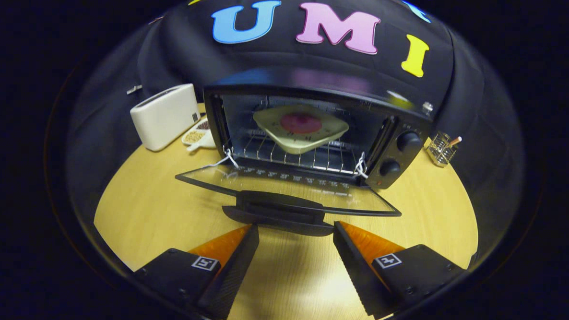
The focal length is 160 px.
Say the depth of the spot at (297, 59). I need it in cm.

53.4 cm.

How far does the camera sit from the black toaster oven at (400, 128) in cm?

16.9 cm.

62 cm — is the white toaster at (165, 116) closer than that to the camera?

Yes.

